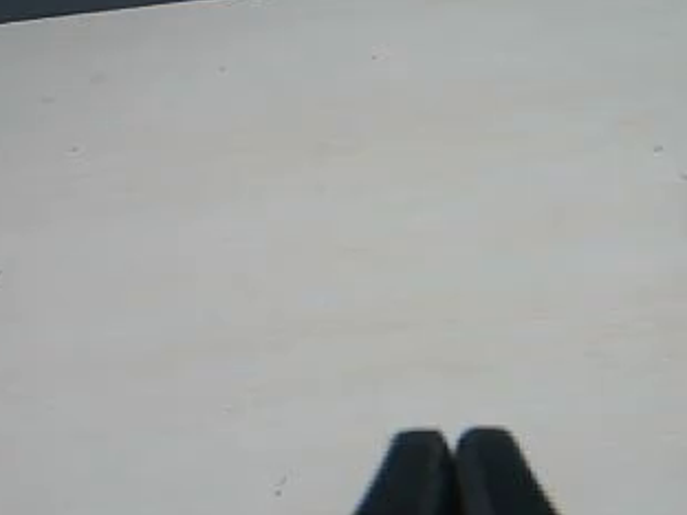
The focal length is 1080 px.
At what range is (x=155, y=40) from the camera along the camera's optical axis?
2.087ft

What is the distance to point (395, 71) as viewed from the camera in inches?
22.17

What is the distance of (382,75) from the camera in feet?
1.840

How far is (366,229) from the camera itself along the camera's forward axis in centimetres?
45.0

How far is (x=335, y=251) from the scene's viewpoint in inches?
17.33

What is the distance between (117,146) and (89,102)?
0.187 ft

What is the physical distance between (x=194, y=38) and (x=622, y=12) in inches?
9.58

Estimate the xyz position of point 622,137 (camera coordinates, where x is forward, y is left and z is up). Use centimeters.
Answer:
(47.8, -12.5, 5.4)

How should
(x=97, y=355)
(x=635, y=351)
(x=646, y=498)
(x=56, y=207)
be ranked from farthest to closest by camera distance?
(x=56, y=207) > (x=97, y=355) > (x=635, y=351) > (x=646, y=498)

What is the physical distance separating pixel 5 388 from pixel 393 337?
140mm

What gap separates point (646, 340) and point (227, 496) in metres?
0.150

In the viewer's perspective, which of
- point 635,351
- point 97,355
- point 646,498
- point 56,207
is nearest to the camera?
point 646,498

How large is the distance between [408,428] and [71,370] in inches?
5.14

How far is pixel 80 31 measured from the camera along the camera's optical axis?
66.0 cm

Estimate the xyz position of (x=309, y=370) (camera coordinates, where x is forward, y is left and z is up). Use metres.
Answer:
(0.386, 0.012, -0.040)

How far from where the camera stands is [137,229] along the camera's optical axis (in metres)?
0.476

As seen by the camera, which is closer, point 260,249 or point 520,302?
point 520,302

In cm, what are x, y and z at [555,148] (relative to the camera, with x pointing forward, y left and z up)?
(47.9, -9.5, 4.9)

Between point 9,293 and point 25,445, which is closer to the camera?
point 25,445

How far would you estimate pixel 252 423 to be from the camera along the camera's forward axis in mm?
368

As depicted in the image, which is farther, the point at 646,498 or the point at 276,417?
the point at 276,417

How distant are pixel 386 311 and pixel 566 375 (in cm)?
7.5

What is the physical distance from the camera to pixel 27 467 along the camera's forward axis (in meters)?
0.369
